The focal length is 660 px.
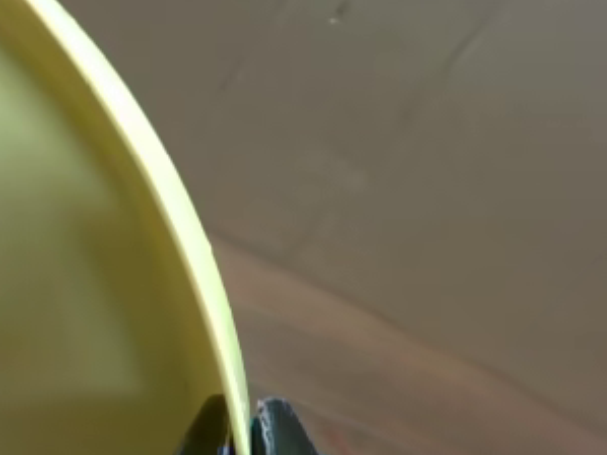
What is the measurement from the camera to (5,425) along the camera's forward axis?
4.60 inches

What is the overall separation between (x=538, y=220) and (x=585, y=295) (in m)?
0.105

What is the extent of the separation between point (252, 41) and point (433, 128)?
164 millimetres

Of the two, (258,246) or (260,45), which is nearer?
(260,45)

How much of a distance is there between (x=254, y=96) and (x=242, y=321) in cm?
18.3

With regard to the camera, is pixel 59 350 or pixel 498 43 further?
pixel 498 43

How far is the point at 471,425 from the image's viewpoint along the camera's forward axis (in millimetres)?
624

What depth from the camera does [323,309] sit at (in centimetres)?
61.3

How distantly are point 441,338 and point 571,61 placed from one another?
0.972ft

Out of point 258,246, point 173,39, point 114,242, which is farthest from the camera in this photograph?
point 258,246

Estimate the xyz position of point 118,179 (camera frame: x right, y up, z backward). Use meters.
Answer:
(-0.029, 0.007, -0.100)

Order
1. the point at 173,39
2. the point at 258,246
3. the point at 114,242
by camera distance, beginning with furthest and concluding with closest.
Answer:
the point at 258,246 > the point at 173,39 > the point at 114,242

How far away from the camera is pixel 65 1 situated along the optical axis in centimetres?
47.6

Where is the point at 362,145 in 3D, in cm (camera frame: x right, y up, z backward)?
(4.8, 6.9, -55.3)

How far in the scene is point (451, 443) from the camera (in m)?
0.587

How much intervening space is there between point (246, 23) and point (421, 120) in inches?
6.35

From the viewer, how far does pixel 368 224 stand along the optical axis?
59.9 cm

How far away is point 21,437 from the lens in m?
0.116

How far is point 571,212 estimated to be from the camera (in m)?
0.594

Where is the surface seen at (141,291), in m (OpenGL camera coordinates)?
(-0.026, -0.010, -0.104)

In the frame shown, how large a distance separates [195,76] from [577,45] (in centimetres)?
29.1

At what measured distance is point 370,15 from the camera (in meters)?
0.489
